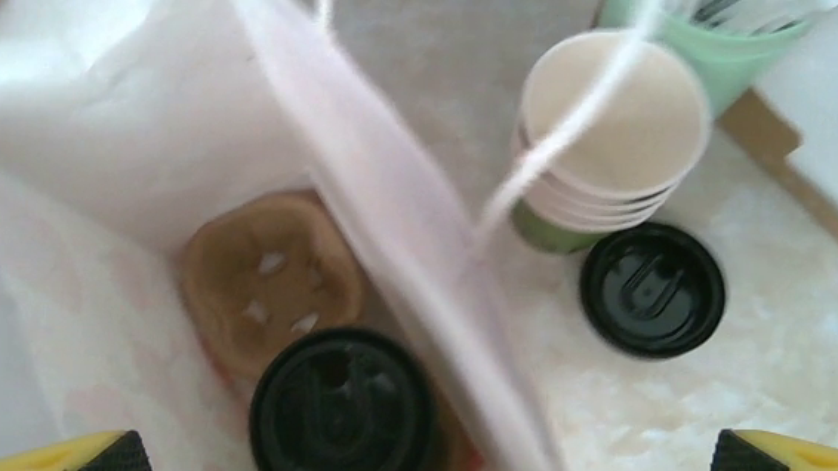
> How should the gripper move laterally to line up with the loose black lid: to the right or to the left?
right
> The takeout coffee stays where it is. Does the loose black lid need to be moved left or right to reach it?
left
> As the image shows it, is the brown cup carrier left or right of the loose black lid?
left
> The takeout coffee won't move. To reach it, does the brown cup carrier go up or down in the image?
down
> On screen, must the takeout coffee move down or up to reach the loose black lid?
up
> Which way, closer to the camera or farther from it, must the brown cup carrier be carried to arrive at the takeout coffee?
closer
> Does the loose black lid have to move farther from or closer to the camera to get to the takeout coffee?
closer
